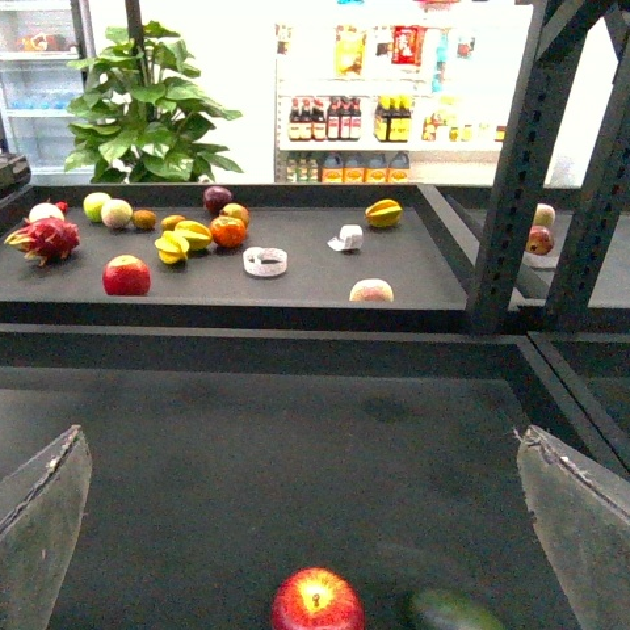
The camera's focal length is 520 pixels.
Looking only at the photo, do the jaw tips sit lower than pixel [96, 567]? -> no
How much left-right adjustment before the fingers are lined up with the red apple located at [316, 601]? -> 0.048m to the right
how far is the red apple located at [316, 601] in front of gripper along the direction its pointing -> 0.189m
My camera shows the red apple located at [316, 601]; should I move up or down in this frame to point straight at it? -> down
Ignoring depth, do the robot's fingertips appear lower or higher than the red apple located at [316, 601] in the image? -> higher
